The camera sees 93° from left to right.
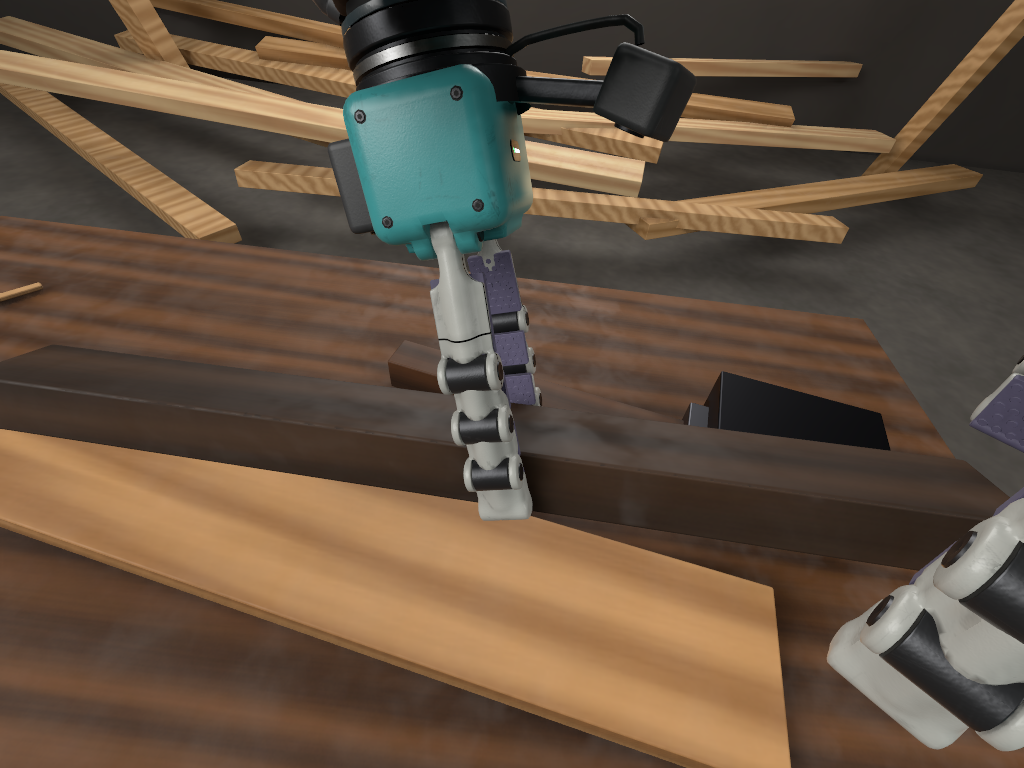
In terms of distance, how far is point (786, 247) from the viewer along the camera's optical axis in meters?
1.700

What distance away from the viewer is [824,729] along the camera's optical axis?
0.342m

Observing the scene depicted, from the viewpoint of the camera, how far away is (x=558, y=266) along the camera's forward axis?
149.7 cm

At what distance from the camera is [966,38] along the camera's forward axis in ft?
6.834

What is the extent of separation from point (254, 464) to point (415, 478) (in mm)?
87

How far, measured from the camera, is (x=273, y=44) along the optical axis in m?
1.975

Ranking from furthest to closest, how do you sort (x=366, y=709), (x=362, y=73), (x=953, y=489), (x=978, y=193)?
1. (x=978, y=193)
2. (x=366, y=709)
3. (x=953, y=489)
4. (x=362, y=73)

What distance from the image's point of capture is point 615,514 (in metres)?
0.228

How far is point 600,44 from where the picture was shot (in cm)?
221.1

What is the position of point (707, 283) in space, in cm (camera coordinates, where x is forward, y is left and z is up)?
(150.0, -60.1, 30.9)

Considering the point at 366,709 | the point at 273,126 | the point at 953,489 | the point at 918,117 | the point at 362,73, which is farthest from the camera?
the point at 918,117

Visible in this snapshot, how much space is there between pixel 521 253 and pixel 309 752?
139.0cm

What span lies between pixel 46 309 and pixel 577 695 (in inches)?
27.70

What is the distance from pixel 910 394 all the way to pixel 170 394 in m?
0.743

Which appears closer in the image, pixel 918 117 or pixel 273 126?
pixel 273 126

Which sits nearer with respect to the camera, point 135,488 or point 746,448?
point 746,448

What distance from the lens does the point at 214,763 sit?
303 millimetres

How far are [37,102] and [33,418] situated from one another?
233.6 cm

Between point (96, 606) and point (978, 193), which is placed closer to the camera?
point (96, 606)

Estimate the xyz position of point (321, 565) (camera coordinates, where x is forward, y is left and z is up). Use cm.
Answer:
(36.4, 14.2, -13.6)

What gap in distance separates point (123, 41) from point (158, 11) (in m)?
0.321

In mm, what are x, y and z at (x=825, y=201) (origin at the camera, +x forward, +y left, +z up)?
(1654, -1063, 619)

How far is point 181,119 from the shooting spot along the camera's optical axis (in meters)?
2.041
